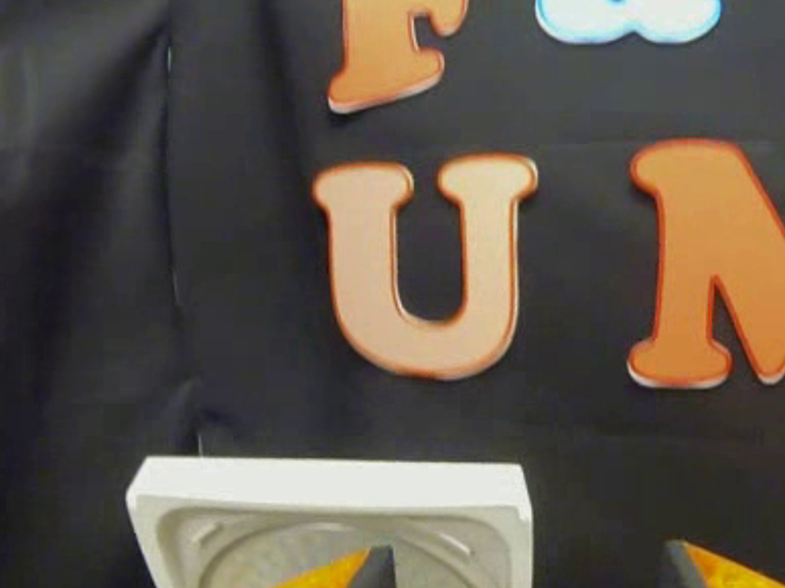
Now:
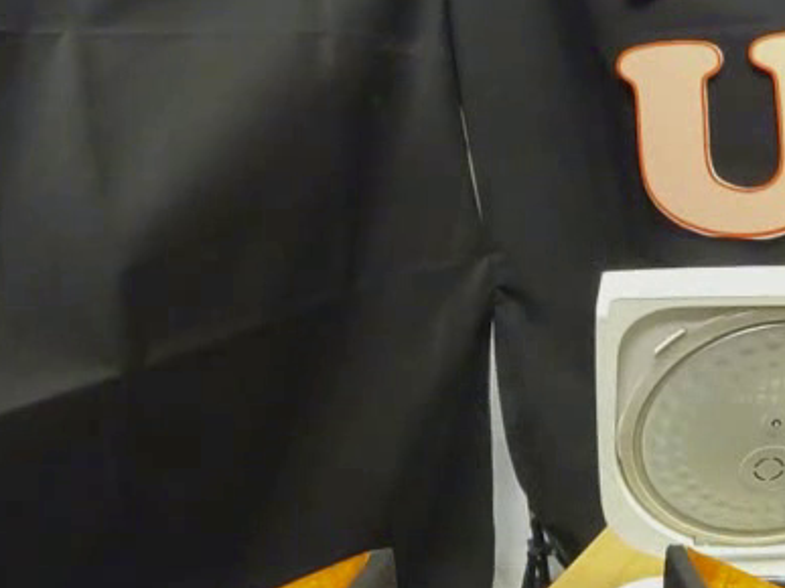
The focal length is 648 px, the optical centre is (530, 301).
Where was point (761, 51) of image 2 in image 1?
[450, 178]
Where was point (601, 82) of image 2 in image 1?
[302, 203]
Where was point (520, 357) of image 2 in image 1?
hidden
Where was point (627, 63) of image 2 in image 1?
[323, 187]
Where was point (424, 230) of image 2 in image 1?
[122, 352]
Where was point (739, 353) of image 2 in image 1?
[285, 551]
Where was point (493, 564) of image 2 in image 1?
out of view
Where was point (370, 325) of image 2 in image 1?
[63, 452]
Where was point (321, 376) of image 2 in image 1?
[16, 504]
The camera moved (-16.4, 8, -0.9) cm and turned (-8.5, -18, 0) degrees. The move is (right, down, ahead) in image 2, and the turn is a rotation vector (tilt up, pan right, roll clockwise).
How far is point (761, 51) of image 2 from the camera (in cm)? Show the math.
Same point in image 1: (450, 178)
Lens distortion: too large to triangulate
Depth by eye ≈ 77.2 cm
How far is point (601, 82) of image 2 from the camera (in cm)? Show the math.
Same point in image 1: (302, 203)
Lens distortion: too large to triangulate
Depth by eye ≈ 97.7 cm
